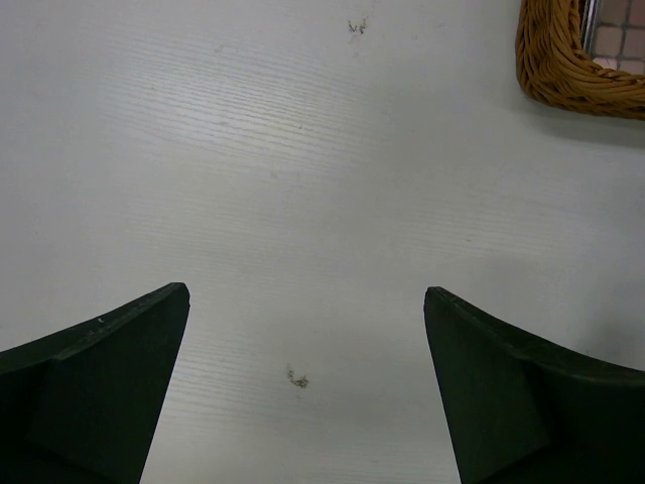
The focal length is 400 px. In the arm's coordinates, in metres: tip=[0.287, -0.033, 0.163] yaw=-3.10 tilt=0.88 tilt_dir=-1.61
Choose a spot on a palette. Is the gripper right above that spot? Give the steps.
Palette: pixel (615, 37)
Spot straight below the gripper: (292, 269)
Offset right in the image ≈ 0.226 m
Offset up in the image ≈ 0.167 m
Image right, in the arm's axes = (cos(yaw), sin(yaw)) = (cos(-3.10), sin(-3.10)) = (-0.999, -0.042)
Image up, in the arm's axes = (-sin(yaw), cos(yaw)) = (0.042, -0.999)
Move = offset right × image right + offset up × image up = 0.226 × (-0.999, -0.042) + 0.167 × (0.042, -0.999) = (-0.219, -0.176) m
New position = tip + move = (0.287, -0.033) + (-0.219, -0.176) = (0.068, -0.209) m
Distance to move = √((-0.219)² + (-0.176)²) = 0.281 m
Lined up (within 0.02 m)? 0.281 ≥ 0.02, so no
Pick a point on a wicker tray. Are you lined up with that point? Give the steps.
Wicker tray: pixel (558, 75)
Spot straight below the gripper: (292, 269)
Offset right in the image ≈ 0.179 m
Offset up in the image ≈ 0.135 m
Image right, in the arm's axes = (cos(yaw), sin(yaw)) = (cos(-3.10), sin(-3.10)) = (-0.999, -0.042)
Image up, in the arm's axes = (-sin(yaw), cos(yaw)) = (0.042, -0.999)
Move = offset right × image right + offset up × image up = 0.179 × (-0.999, -0.042) + 0.135 × (0.042, -0.999) = (-0.173, -0.142) m
New position = tip + move = (0.287, -0.033) + (-0.173, -0.142) = (0.114, -0.175) m
Distance to move = √((-0.173)² + (-0.142)²) = 0.224 m
Lined up (within 0.02 m)? 0.224 ≥ 0.02, so no
